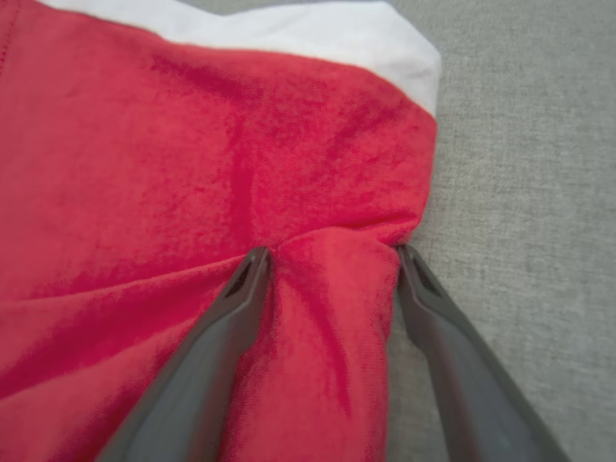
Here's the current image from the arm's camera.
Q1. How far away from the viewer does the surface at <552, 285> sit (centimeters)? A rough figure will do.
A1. I'd say 9 cm.

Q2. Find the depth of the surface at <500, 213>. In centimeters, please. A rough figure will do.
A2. Somewhere near 10 cm.

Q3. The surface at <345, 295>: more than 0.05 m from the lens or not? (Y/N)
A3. Y

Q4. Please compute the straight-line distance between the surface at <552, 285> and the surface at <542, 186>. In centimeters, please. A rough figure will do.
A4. Just about 3 cm.

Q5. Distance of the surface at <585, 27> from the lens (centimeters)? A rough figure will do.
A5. Approximately 14 cm.

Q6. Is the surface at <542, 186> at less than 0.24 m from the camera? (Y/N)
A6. Y

